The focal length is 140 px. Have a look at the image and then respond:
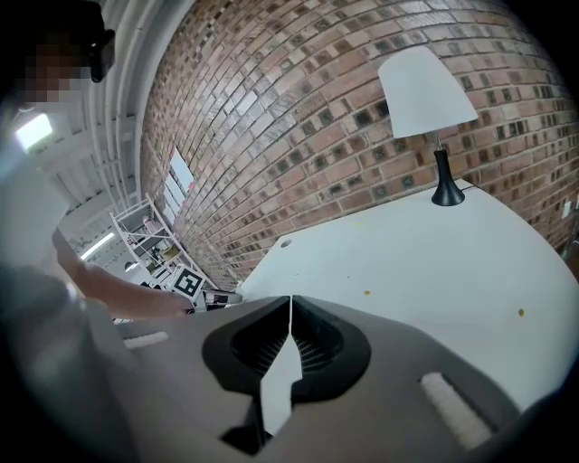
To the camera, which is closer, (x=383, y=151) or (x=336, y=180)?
(x=383, y=151)

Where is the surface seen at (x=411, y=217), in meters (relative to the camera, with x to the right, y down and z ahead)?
(0.318, -0.033, 0.294)

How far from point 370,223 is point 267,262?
15.87 inches

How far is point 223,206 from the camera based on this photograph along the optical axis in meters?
0.811

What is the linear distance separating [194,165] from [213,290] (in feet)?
2.680

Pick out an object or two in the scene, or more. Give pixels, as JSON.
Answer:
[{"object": "lamp", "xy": [425, 90]}]

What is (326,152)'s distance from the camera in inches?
16.81

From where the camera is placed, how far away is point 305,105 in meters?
0.362

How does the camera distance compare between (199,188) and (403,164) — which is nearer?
(403,164)

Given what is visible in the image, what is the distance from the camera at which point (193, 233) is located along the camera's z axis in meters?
1.271

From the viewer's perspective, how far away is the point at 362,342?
1.73 inches

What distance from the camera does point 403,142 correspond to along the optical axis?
1.003 feet

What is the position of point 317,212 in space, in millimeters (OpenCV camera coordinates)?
(109, -71, 569)

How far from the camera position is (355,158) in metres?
0.398

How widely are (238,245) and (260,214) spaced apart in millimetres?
398

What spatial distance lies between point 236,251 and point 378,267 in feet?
3.295

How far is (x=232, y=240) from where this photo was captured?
96.4 centimetres

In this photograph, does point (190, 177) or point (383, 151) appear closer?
point (383, 151)
